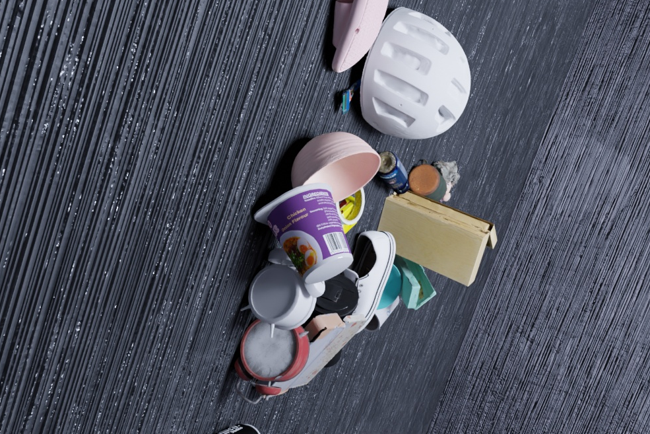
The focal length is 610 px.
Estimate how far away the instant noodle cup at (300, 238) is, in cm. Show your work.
Edges: (286, 192), (337, 274)
True size across the view ≈ 15.1 cm
Size in pixels = √((337 - 286)² + (274 - 192)²) = 97 px
Distance from the camera = focal length · true size / size in pixels = 610 · 15.1 / 97 = 95.0 cm
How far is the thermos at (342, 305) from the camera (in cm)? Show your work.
Edges: (353, 274), (325, 367)
True size across the view ≈ 19.9 cm
Size in pixels = √((353 - 325)² + (367 - 274)²) = 97 px
Distance from the camera = focal length · true size / size in pixels = 610 · 19.9 / 97 = 125.1 cm
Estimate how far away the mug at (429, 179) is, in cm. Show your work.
Edges: (408, 173), (447, 189)
True size across the view ≈ 10.4 cm
Size in pixels = √((447 - 408)² + (189 - 173)²) = 42 px
Distance from the camera = focal length · true size / size in pixels = 610 · 10.4 / 42 = 151.0 cm
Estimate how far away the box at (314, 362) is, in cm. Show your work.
Edges: (267, 395), (349, 315)
True size across the view ≈ 22.1 cm
Size in pixels = √((349 - 267)² + (395 - 315)²) = 115 px
Distance from the camera = focal length · true size / size in pixels = 610 · 22.1 / 115 = 117.2 cm
